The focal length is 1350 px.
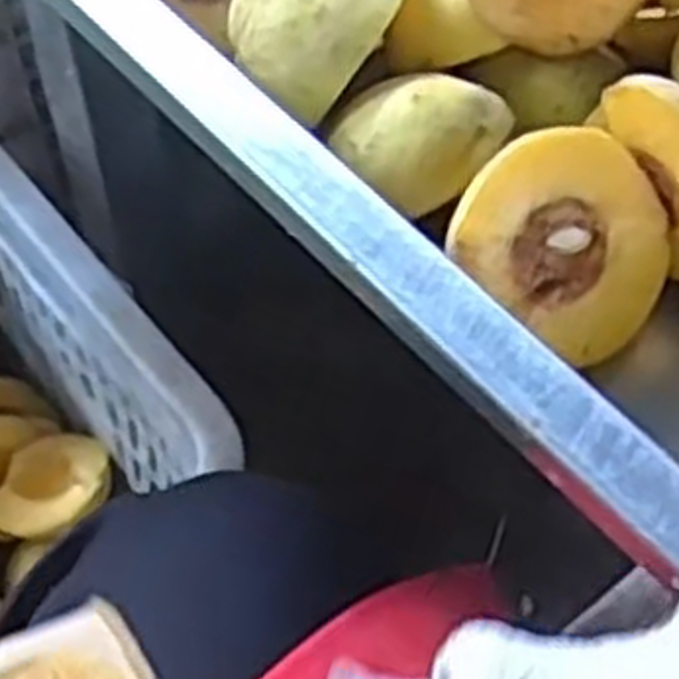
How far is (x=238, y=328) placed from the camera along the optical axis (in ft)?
2.710

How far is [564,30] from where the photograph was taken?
16.32 inches

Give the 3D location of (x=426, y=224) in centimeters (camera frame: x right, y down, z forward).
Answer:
(2.6, -3.4, 39.8)

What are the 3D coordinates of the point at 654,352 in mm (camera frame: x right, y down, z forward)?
(103, 4, 441)

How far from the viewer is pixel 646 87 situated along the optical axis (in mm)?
390

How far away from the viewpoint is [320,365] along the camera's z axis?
84.4 cm

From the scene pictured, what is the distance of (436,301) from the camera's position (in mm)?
365

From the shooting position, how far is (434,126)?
39.9cm

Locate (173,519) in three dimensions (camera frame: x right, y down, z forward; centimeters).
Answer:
(-5.4, 5.8, 44.4)

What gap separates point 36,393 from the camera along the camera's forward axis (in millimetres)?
803

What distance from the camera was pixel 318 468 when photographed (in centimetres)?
85.4

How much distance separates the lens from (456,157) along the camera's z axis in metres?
0.397
